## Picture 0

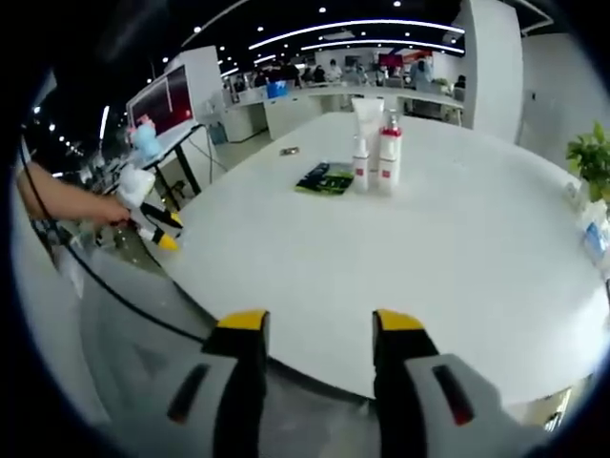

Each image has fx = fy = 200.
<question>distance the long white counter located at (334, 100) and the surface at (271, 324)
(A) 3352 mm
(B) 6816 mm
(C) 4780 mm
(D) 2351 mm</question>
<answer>A</answer>
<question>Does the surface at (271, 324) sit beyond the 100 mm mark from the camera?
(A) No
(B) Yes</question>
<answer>B</answer>
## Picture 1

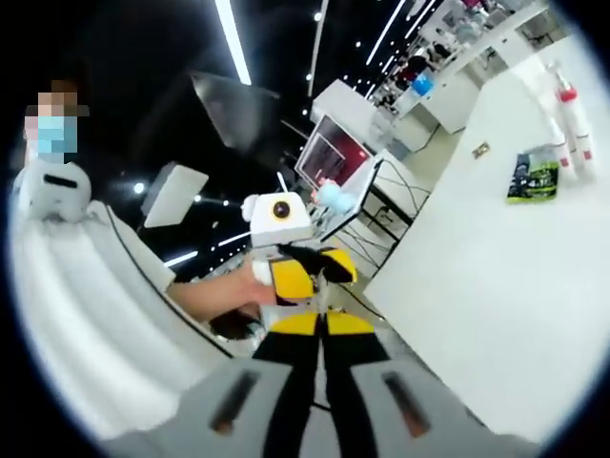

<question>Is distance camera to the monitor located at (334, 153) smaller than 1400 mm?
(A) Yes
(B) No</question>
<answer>A</answer>
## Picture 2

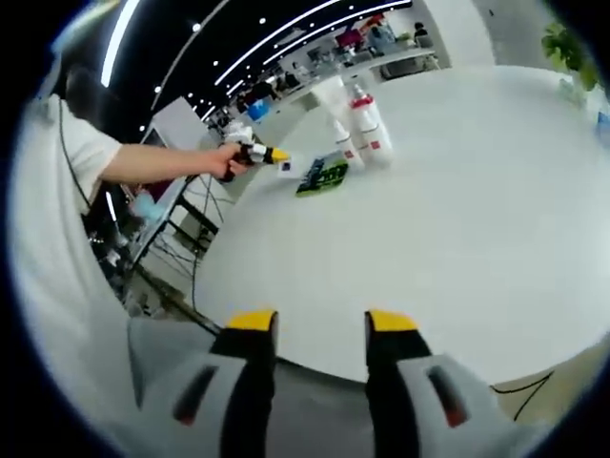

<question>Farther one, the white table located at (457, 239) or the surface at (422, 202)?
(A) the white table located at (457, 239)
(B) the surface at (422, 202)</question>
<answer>B</answer>
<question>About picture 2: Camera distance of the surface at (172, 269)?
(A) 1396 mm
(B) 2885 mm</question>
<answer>A</answer>
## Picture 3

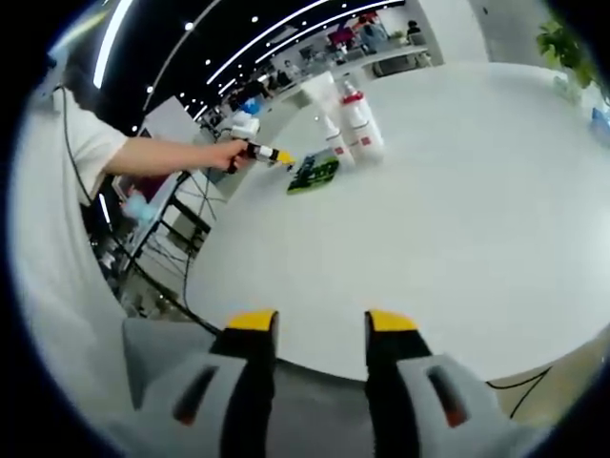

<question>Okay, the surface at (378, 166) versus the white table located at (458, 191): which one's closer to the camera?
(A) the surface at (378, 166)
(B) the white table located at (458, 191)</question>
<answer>B</answer>
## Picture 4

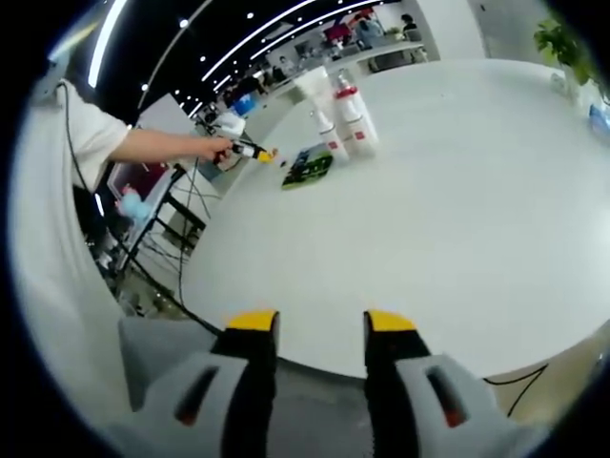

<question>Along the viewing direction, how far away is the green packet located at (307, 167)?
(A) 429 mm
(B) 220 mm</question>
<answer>A</answer>
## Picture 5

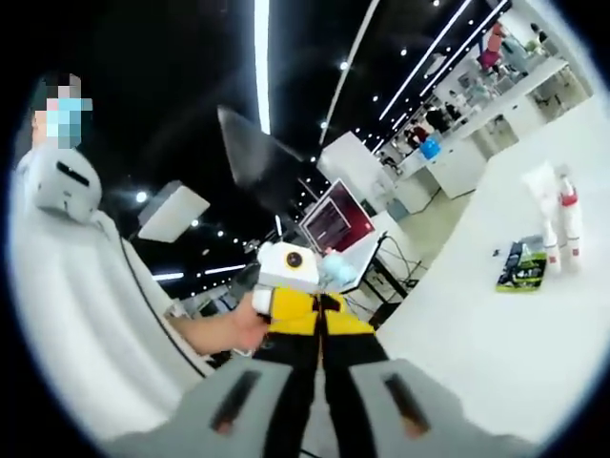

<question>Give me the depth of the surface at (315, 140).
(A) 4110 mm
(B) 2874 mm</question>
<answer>A</answer>
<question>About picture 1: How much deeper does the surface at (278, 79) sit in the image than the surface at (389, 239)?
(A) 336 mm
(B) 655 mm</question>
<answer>B</answer>
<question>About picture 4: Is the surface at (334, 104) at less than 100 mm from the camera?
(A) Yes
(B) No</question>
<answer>B</answer>
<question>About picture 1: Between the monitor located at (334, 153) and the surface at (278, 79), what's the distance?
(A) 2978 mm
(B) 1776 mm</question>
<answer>A</answer>
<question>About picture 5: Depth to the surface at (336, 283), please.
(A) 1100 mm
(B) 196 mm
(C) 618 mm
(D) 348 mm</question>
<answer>C</answer>
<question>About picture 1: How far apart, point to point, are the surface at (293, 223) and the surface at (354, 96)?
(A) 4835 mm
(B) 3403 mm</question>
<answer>A</answer>
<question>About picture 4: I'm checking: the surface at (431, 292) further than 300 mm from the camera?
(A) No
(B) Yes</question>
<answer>A</answer>
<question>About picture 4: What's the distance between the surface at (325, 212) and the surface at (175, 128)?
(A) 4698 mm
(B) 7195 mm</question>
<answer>A</answer>
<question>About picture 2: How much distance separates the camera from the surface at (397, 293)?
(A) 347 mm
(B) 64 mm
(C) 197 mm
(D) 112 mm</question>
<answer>C</answer>
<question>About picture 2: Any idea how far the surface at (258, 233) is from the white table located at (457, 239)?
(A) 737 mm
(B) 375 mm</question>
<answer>B</answer>
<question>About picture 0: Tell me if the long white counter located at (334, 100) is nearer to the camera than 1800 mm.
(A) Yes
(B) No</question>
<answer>B</answer>
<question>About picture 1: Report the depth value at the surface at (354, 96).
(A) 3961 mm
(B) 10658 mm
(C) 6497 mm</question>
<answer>A</answer>
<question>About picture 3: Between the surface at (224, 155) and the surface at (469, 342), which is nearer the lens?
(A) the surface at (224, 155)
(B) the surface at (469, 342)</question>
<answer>B</answer>
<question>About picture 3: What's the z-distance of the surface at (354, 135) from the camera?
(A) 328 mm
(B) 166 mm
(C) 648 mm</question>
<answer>A</answer>
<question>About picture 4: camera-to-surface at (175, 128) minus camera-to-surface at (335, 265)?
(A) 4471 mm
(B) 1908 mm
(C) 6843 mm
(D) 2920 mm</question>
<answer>D</answer>
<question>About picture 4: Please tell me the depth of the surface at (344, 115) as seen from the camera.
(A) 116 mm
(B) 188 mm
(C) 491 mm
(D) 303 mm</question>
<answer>D</answer>
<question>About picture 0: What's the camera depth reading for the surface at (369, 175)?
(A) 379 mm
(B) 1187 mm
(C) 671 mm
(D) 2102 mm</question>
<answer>A</answer>
